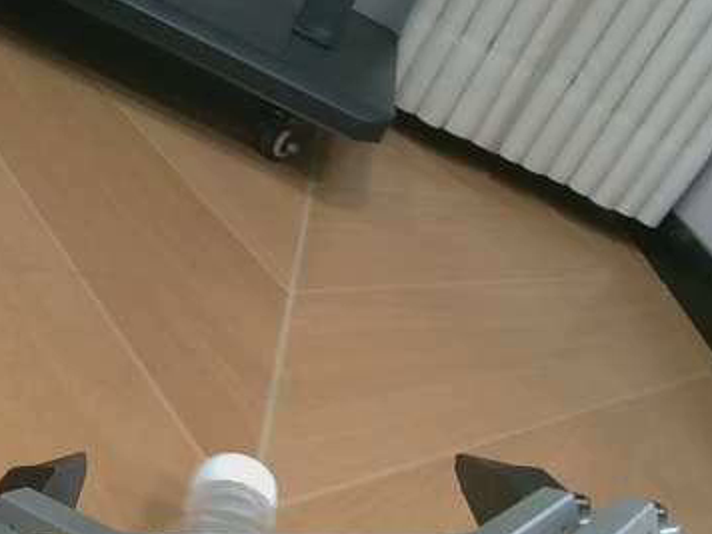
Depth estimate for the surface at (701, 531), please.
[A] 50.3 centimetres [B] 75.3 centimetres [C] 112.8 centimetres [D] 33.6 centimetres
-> A
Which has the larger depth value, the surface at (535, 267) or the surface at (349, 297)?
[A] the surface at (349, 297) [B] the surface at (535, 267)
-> B
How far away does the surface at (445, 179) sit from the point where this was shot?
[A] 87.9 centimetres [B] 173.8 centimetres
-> A
